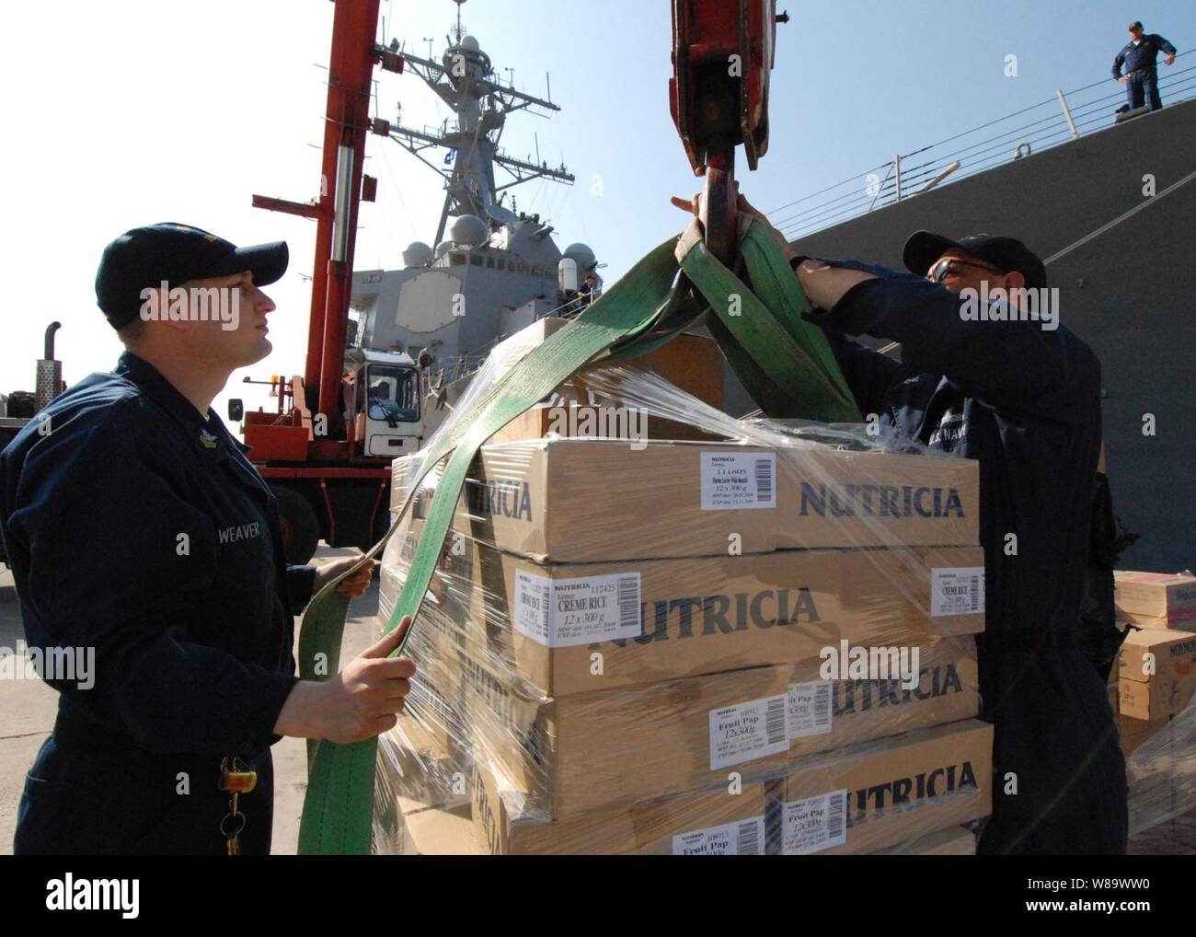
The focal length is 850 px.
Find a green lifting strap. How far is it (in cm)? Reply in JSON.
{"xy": [581, 342], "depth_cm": 120.8}
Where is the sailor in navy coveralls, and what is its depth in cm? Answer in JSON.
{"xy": [1023, 497], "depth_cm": 126.1}
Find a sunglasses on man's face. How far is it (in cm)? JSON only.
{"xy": [953, 267], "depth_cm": 141.7}
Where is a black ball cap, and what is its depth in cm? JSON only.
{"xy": [175, 264], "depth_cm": 114.7}
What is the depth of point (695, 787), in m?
1.034
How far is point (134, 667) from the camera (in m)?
0.922
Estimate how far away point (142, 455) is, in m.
0.990
